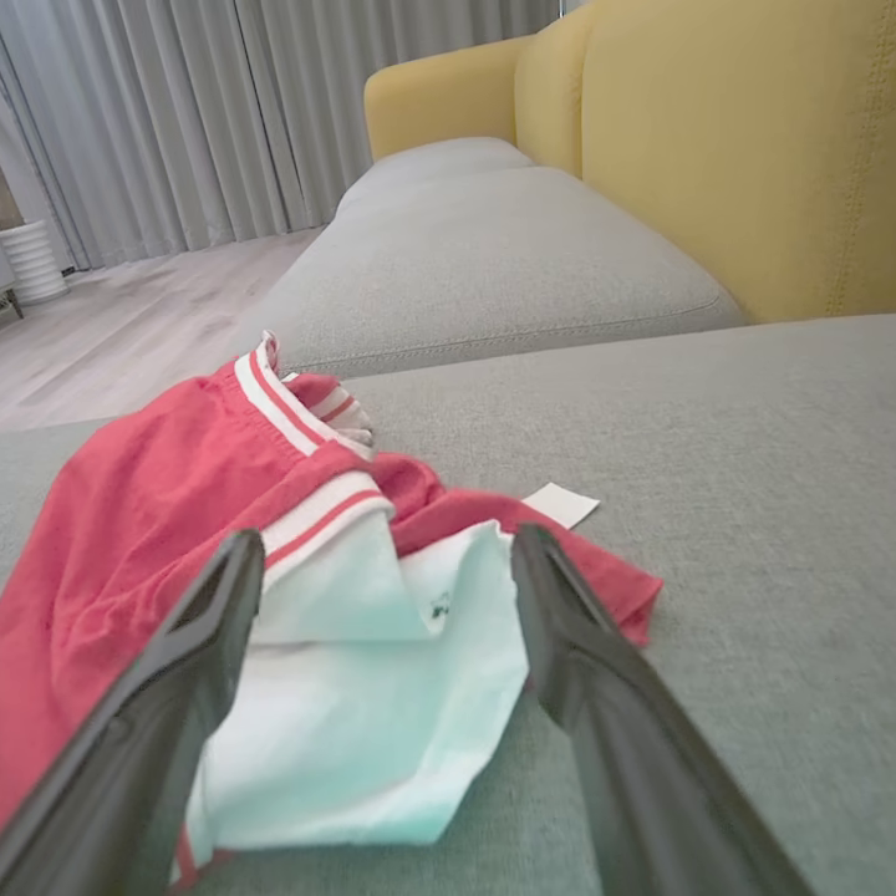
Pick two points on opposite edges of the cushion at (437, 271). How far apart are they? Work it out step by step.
Actual span ≈ 47.3 cm
Opposite edges: (269, 294), (665, 241)
Apparent span = √((665 − 269)² + (294 − 241)²) = 400 px
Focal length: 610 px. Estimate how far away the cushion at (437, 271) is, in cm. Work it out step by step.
Depth = focal length × actual span / apparent span = 610 × 47.3 / 400 = 72.1 cm
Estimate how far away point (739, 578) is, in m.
0.204
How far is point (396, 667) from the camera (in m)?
0.170
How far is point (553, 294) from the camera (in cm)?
59.3
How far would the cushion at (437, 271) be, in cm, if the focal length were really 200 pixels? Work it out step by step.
Depth = focal length × actual span / apparent span = 200 × 47.3 / 400 = 23.6 cm
